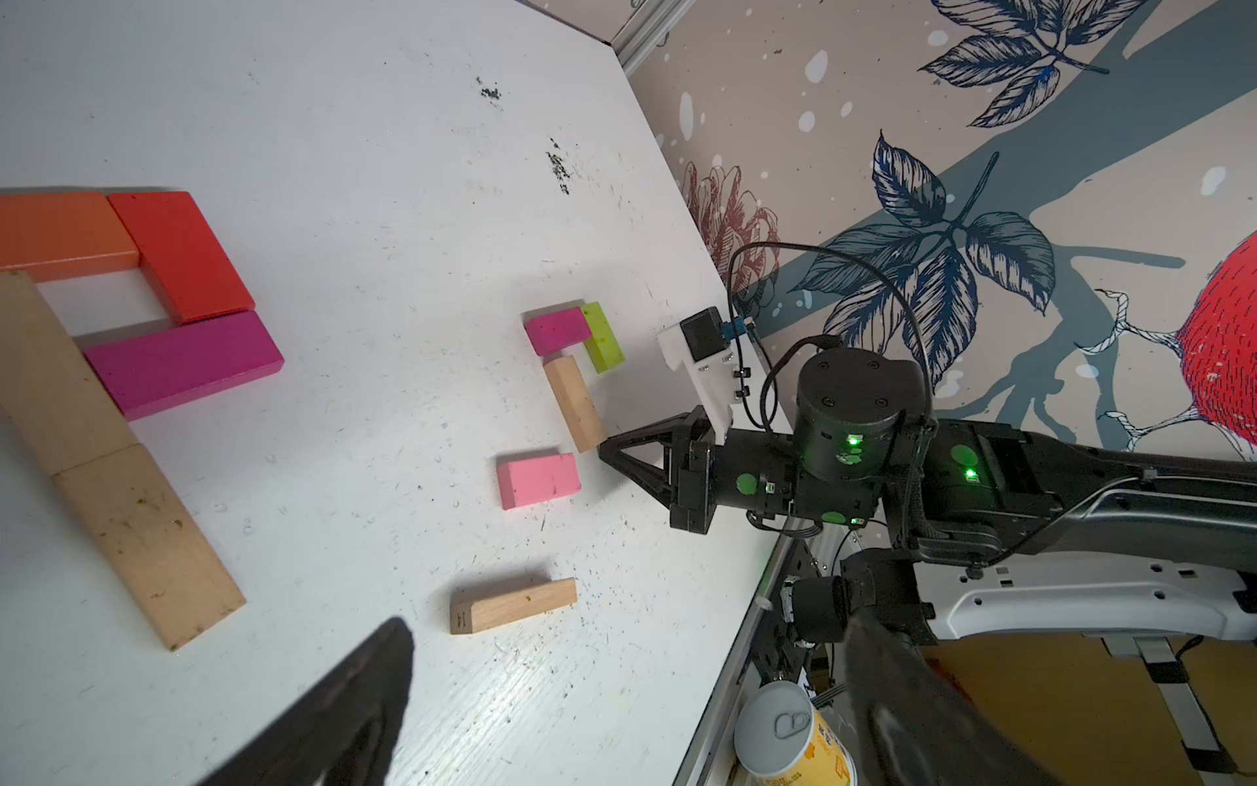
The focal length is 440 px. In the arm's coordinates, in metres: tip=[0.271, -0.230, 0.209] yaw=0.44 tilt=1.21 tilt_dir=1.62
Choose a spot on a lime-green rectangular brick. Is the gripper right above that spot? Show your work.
Lime-green rectangular brick: at (604, 348)
Going straight down, the gripper lands at: (336, 664)
Error right in the image ~ 0.144 m
Error up in the image ~ 0.243 m
Image right, in the arm's axes = (cos(yaw), sin(yaw)) = (cos(0.44), sin(0.44)) = (0.905, 0.426)
Image up, in the arm's axes = (-sin(yaw), cos(yaw)) = (-0.426, 0.905)
Move = error right * image right + error up * image up = 0.144 * (0.905, 0.426) + 0.243 * (-0.426, 0.905) = (0.027, 0.281) m
Goal = tip + move = (0.271, -0.230) + (0.027, 0.281) = (0.298, 0.051) m
Distance to move = sqrt(0.027**2 + 0.281**2) = 0.282 m
Lined up (within 0.02 m)? 0.282 >= 0.02, so no
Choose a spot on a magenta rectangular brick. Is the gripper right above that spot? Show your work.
Magenta rectangular brick: at (163, 369)
Going straight down, the gripper lands at: (336, 664)
Error right in the image ~ -0.107 m
Error up in the image ~ 0.099 m
Image right, in the arm's axes = (cos(yaw), sin(yaw)) = (cos(0.44), sin(0.44)) = (0.905, 0.426)
Image up, in the arm's axes = (-sin(yaw), cos(yaw)) = (-0.426, 0.905)
Move = error right * image right + error up * image up = -0.107 * (0.905, 0.426) + 0.099 * (-0.426, 0.905) = (-0.139, 0.044) m
Goal = tip + move = (0.271, -0.230) + (-0.139, 0.044) = (0.132, -0.186) m
Distance to move = sqrt((-0.139)**2 + 0.044**2) = 0.146 m
Lined up (within 0.02 m)? 0.146 >= 0.02, so no
